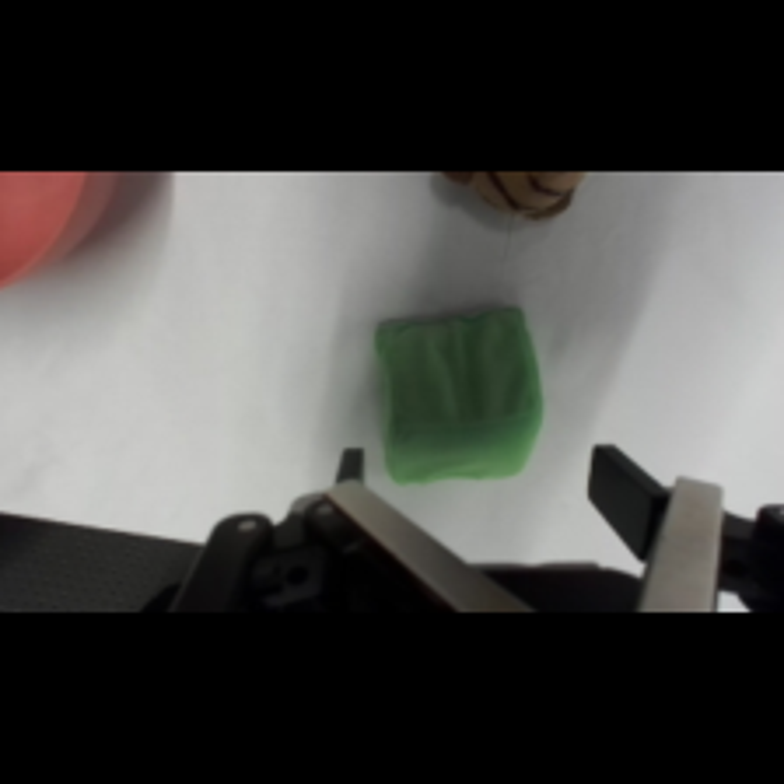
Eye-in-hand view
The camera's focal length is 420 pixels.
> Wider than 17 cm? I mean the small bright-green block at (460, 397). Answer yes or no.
No
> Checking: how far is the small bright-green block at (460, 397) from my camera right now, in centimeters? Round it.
22 cm
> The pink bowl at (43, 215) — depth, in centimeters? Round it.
20 cm
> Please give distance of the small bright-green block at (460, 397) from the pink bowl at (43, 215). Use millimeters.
219 mm
